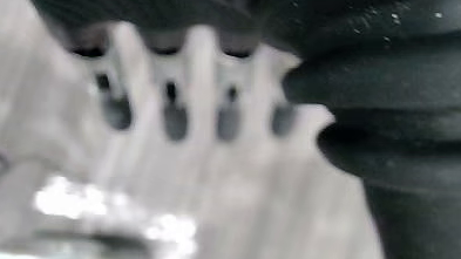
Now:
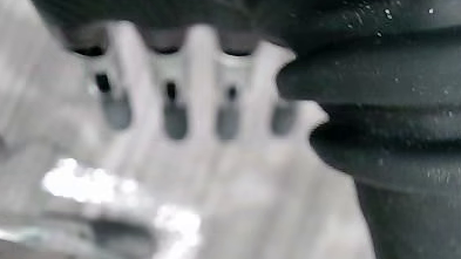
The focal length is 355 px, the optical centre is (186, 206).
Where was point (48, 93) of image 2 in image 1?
[34, 113]
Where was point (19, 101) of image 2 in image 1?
[5, 122]
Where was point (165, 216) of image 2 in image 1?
[159, 226]
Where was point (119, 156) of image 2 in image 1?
[111, 167]
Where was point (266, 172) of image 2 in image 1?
[255, 172]
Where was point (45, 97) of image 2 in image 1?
[31, 118]
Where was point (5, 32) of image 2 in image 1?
out of view
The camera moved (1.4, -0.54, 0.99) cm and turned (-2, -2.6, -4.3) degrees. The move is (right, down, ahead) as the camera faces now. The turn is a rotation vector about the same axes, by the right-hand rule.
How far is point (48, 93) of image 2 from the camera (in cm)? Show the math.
Match in image 1: (34, 113)
Lens distortion: small
Without the rotation = (34, 113) rotated by (2, 2.6, 4.3) degrees = (59, 91)
Shift in x = 59 - 48 = 11 px
Pixels from centre = 59 - 186 = -127 px
Depth = (focal length · move right - pixels from centre · move ahead) / shift = (355 · 1.4 - (-127) · 0.99) / 11 = (497 - (-125.73)) / 11 = 622.73 / 11 = 56.6 cm
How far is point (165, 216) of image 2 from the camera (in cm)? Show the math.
Match in image 1: (159, 226)
Lens distortion: small
Without the rotation = (159, 226) rotated by (2, 2.6, 4.3) degrees = (174, 212)
Shift in x = 174 - 165 = 9 px, too small to triangulate
Depth by eye ≈ 57.8 cm
